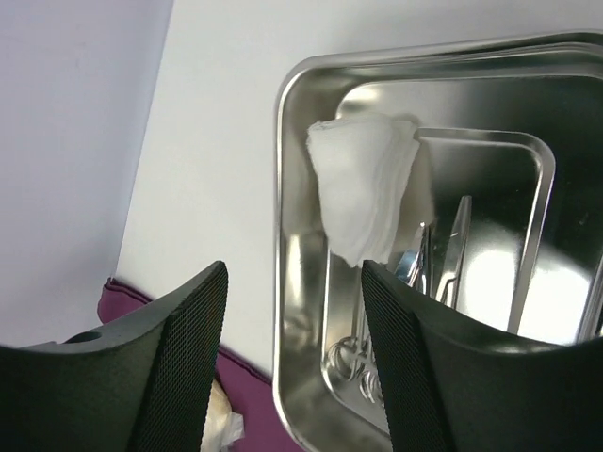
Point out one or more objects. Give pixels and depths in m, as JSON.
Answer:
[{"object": "small rectangular steel tray", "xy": [299, 282], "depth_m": 0.244}, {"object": "forceps", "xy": [457, 243], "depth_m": 0.190}]

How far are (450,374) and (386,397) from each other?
2.24 inches

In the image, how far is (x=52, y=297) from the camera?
533 mm

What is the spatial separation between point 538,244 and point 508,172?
35 millimetres

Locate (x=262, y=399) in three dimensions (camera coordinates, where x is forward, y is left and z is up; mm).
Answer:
(331, 32, -160)

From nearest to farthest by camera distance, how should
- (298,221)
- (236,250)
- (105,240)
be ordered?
(298,221), (236,250), (105,240)

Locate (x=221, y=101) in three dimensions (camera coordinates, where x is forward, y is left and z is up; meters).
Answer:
(0.305, 0.063, 0.103)

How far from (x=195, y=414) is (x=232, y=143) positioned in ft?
0.77

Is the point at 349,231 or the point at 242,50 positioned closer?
the point at 349,231

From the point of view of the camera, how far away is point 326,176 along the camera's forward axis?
0.680 ft

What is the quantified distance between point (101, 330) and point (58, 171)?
15.12 inches

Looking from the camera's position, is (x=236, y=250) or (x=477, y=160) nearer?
(x=477, y=160)

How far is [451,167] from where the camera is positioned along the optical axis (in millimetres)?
185

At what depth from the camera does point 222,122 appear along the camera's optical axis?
1.012ft

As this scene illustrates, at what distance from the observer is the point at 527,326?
0.569ft

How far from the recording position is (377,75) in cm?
19.7

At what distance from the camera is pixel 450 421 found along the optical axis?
69mm

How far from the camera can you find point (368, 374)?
241 millimetres
